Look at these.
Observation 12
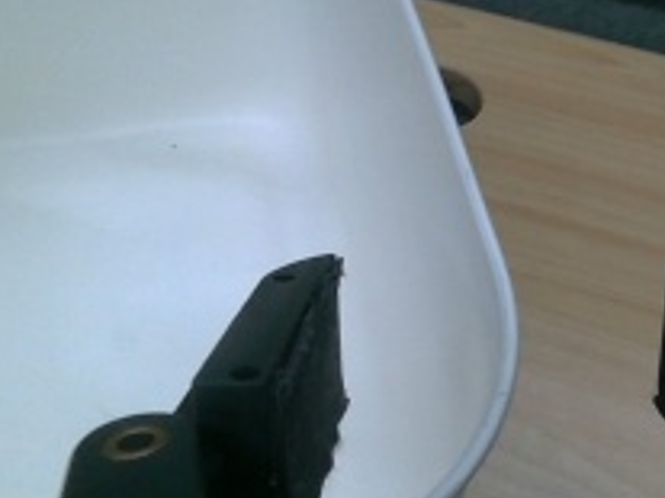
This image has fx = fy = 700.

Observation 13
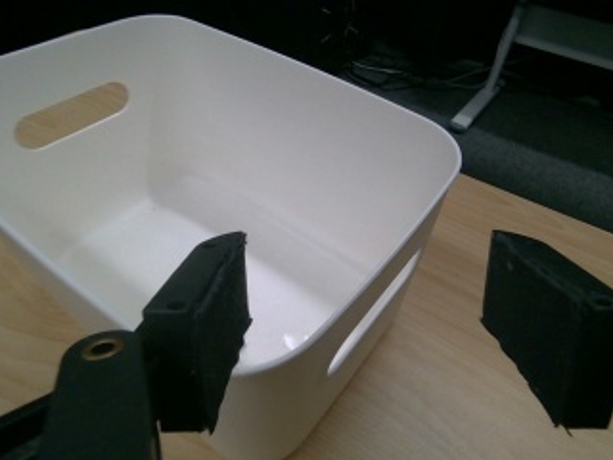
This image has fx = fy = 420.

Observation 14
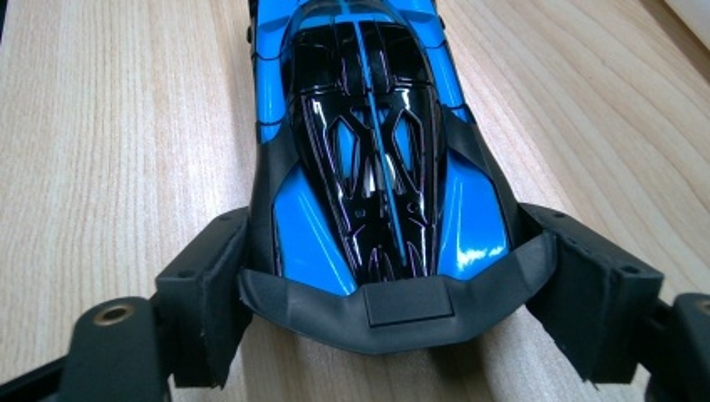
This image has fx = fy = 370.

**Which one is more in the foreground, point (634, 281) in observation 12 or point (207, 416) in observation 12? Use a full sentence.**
Checking point (634, 281) in observation 12 against point (207, 416) in observation 12, the one with less depth is point (207, 416) in observation 12.

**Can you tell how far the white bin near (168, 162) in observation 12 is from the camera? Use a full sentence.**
The z-distance from the camera to the white bin near (168, 162) in observation 12 is 30.7 cm.

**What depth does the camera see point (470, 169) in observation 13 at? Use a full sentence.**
The z-distance from the camera to point (470, 169) in observation 13 is 146.0 cm.

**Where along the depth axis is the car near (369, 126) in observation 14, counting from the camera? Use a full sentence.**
The z-distance from the camera to the car near (369, 126) in observation 14 is 8.4 cm.

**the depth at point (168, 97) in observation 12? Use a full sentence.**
Relative to the camera, point (168, 97) in observation 12 sits at a depth of 31.4 cm.

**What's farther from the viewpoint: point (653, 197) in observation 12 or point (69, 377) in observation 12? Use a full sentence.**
Of point (653, 197) in observation 12 and point (69, 377) in observation 12, the more remote from the camera is point (653, 197) in observation 12.

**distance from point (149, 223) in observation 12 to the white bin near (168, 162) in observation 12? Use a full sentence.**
The distance of point (149, 223) in observation 12 from the white bin near (168, 162) in observation 12 is about 3.2 cm.

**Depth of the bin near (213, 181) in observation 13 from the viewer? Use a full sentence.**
The bin near (213, 181) in observation 13 is at a depth of 38.0 cm.

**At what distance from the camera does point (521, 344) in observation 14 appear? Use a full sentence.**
The image puts point (521, 344) in observation 14 at a depth of 10.1 cm.

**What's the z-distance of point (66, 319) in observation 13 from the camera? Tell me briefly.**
The depth at point (66, 319) in observation 13 is 30.9 cm.

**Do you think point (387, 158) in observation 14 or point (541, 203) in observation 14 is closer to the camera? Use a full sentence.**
Looking at point (387, 158) in observation 14 and point (541, 203) in observation 14, the camera sits closer to point (387, 158) in observation 14.

